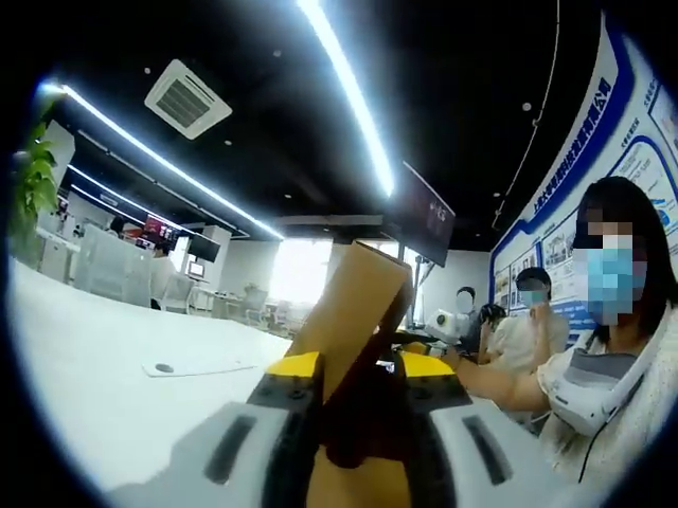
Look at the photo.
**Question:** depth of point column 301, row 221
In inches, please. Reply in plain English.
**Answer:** Looking through the camera, point column 301, row 221 is about 181.1 in away.

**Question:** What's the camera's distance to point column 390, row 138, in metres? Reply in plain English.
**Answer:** The depth of point column 390, row 138 is 2.150 m.

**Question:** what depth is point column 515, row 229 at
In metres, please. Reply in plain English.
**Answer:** Relative to the camera, point column 515, row 229 sits at a depth of 2.784 m.

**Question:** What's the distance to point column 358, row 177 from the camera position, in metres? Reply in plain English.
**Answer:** From the lens, point column 358, row 177 is about 3.020 m away.

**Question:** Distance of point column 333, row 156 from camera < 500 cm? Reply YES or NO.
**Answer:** YES

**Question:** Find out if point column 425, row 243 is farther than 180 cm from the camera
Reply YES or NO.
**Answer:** NO

